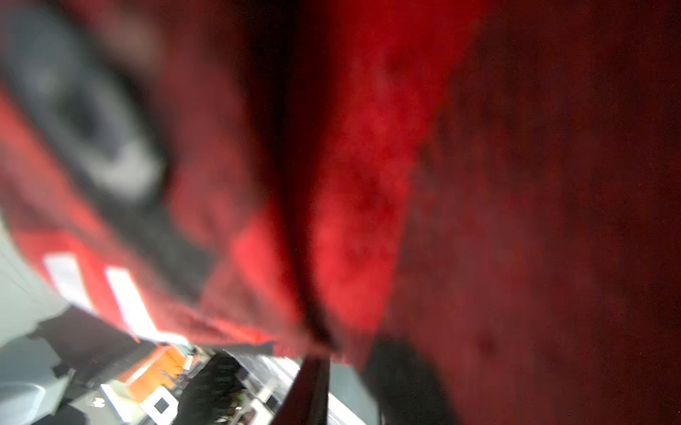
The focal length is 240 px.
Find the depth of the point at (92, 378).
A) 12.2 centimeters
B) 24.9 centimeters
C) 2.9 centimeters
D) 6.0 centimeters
B
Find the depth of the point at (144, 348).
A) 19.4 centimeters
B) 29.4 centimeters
B
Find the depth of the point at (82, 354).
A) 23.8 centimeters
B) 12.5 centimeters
A
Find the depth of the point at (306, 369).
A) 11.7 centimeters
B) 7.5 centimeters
B
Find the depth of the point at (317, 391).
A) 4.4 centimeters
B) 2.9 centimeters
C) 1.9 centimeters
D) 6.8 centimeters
D
